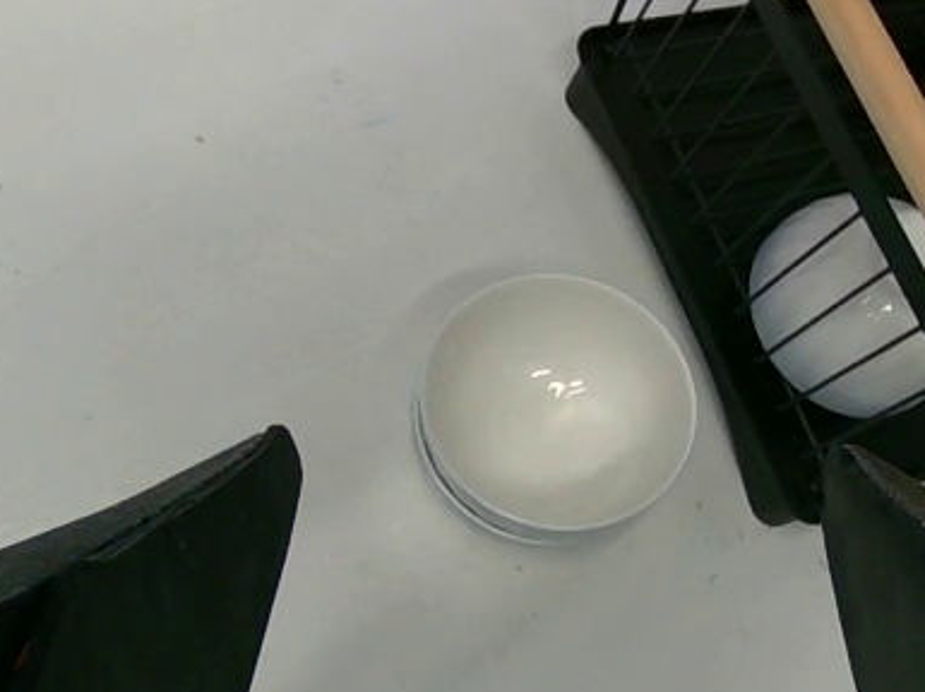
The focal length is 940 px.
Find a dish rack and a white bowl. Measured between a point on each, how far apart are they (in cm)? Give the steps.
Dish rack: at (712, 92), depth ≈ 55.8 cm
White bowl: at (558, 390), depth ≈ 44.4 cm
Gap across the image ≈ 19.3 cm
Depth gap = 55.8 - 44.4 = 11.4 cm
Distance = √(gap across the image² + depth gap²) = √(19.3² + 11.4²) = 22.4 cm
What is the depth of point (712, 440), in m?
0.514
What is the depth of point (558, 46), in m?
0.569
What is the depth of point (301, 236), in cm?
47.5
